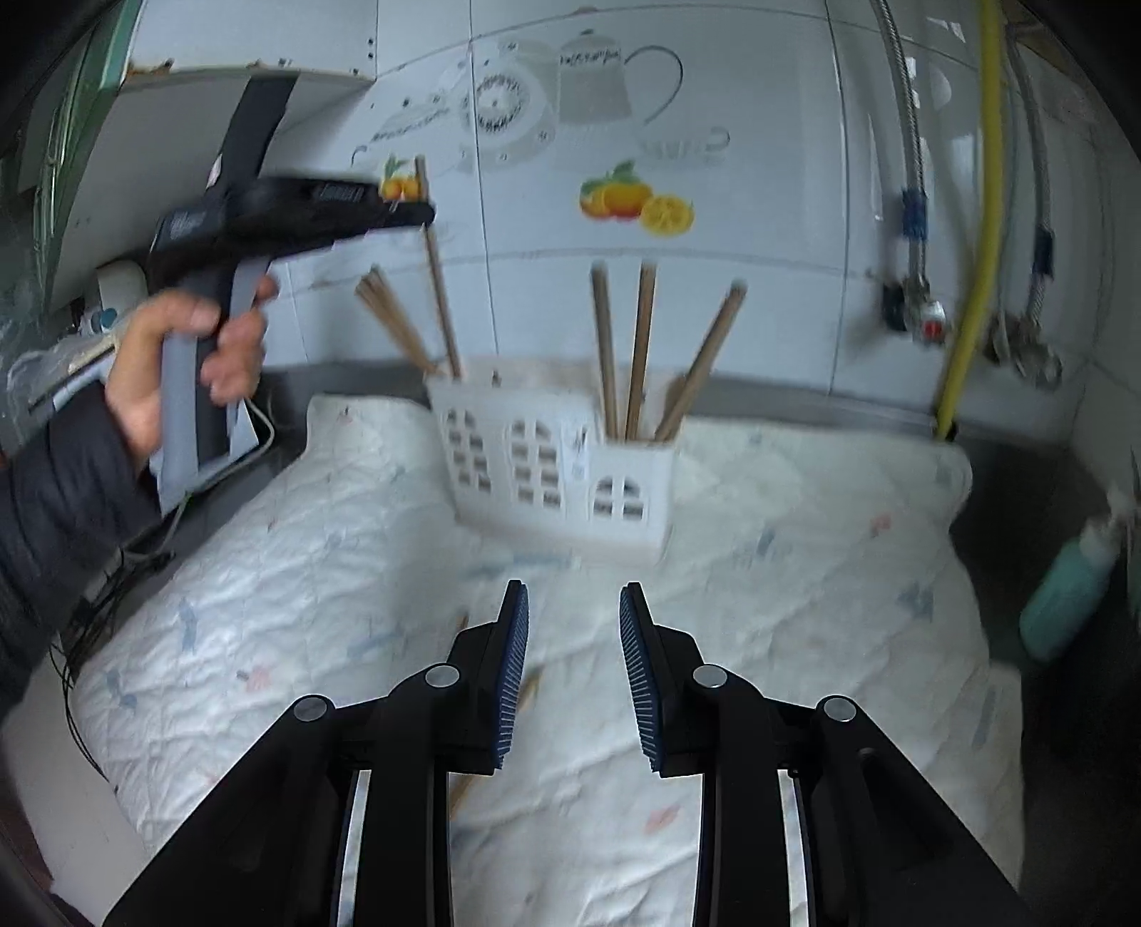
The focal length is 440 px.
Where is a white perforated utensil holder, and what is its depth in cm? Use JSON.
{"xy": [533, 468], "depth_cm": 31.9}
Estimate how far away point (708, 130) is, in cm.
25.5
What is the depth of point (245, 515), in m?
0.422
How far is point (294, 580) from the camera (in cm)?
33.3
